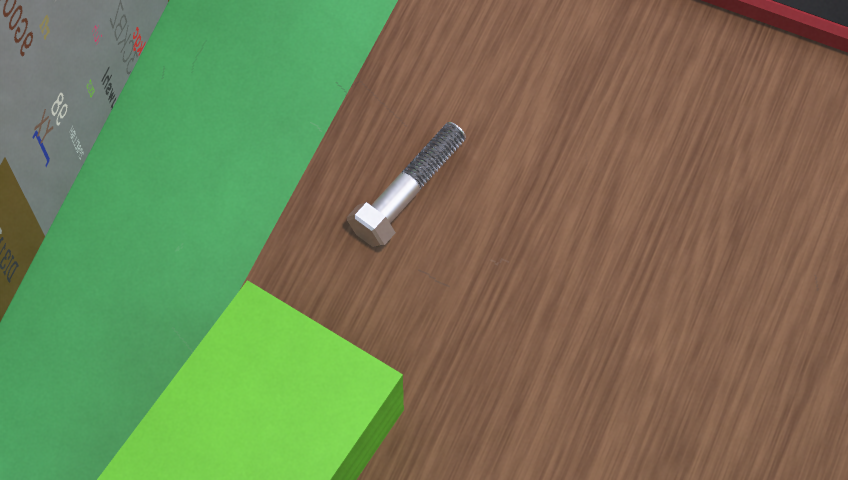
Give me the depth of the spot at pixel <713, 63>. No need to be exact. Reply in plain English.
The camera is 36 centimeters from the spot at pixel <713, 63>.
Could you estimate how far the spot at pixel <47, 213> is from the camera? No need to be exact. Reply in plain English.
That's 34 centimeters.
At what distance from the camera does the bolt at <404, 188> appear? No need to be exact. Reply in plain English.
That's 34 centimeters.
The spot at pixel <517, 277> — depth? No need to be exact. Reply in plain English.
Estimated at 34 centimeters.
